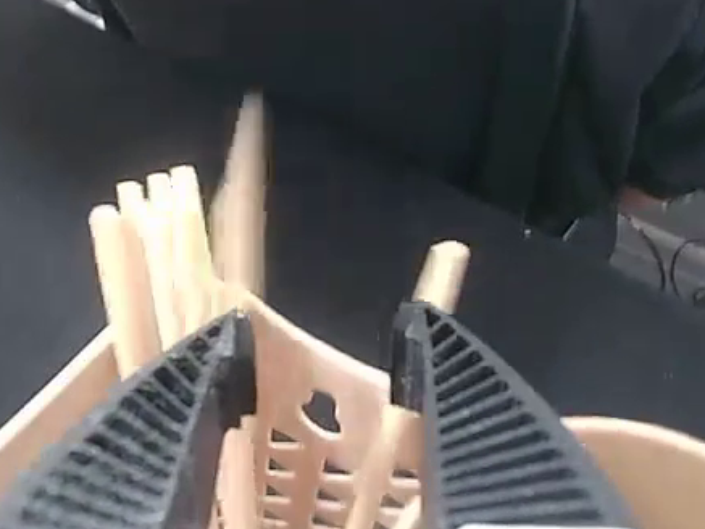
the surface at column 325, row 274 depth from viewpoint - 34.6 cm
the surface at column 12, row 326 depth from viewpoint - 31.0 cm
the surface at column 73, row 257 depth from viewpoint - 33.4 cm
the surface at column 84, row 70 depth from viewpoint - 41.5 cm
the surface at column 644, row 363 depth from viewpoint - 34.2 cm
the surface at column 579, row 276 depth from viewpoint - 36.8 cm
